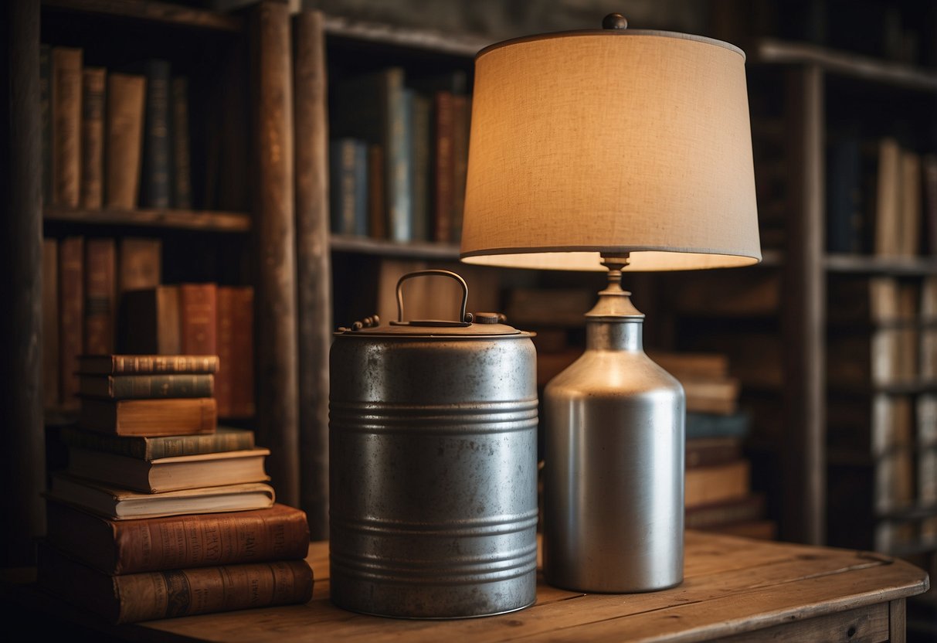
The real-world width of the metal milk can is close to 0.7 feet.
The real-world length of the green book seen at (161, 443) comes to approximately 0.7 feet.
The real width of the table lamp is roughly 1.0 feet.
